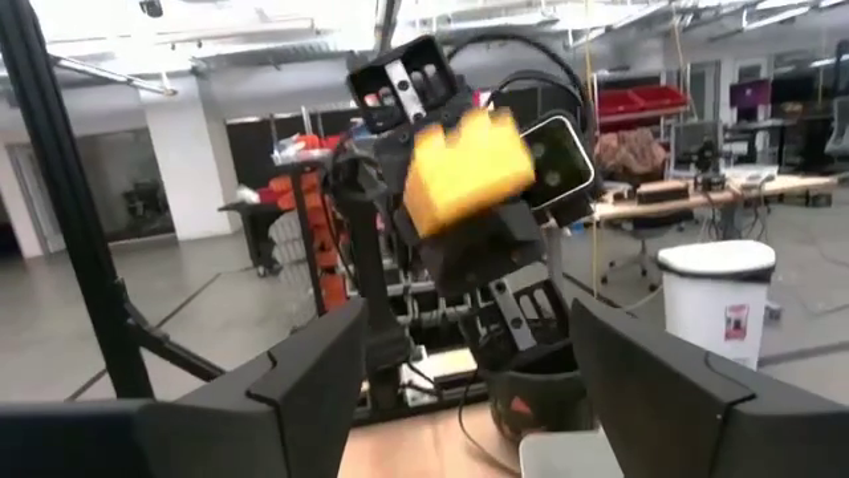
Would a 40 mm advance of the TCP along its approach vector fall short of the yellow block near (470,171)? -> Yes.
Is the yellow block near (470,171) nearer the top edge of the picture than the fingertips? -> Yes.
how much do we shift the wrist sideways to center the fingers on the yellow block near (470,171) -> Right by 5 mm.
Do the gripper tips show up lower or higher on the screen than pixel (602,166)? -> Lower.
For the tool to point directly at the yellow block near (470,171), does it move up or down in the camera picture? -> Up.
